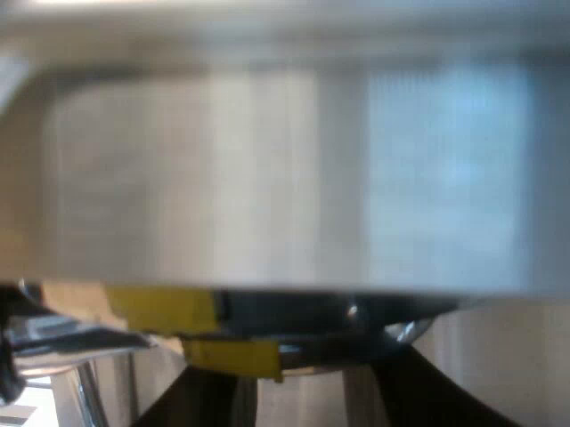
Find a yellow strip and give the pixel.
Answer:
(165, 310)

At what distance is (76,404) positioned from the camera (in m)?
0.19

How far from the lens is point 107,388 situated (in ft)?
0.62

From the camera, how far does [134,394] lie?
19.6 centimetres

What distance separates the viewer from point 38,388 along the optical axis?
355mm

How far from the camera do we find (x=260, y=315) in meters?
0.07

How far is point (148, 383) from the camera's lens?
0.647 feet

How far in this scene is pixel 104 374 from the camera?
0.615 ft
